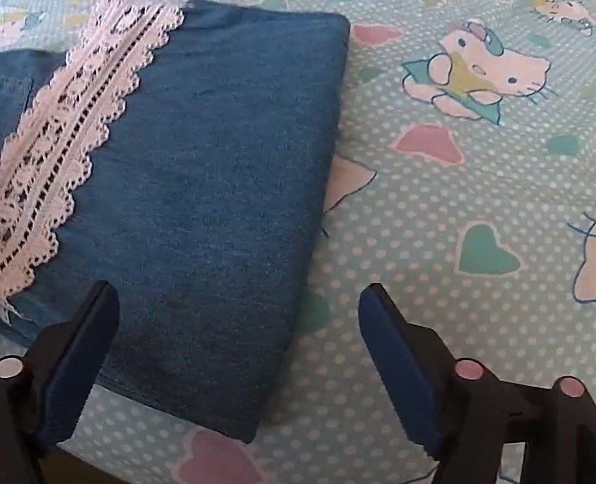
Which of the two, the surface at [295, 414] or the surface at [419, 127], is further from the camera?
surface at [419, 127]
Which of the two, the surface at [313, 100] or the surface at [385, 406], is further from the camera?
surface at [313, 100]
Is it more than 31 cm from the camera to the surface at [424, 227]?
No.
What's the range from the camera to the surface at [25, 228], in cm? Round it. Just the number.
14
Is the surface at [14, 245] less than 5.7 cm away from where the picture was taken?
No.
